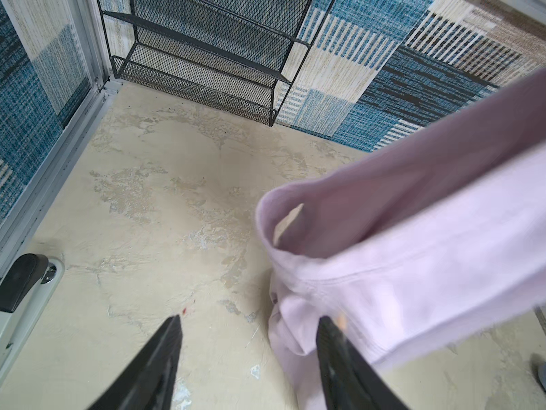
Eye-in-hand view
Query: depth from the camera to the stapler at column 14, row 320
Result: The camera is 254 mm from the stapler at column 14, row 320.
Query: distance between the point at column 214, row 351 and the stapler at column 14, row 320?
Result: ~256 mm
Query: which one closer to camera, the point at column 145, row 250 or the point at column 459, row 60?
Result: Should be the point at column 145, row 250.
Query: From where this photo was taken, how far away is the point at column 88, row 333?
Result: I'd estimate 299 mm.
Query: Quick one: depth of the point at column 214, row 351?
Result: Close to 348 mm.
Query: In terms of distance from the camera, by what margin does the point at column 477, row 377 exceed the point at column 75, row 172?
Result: The point at column 477, row 377 is 121 mm farther back.
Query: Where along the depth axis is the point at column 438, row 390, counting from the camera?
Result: Roughly 460 mm.
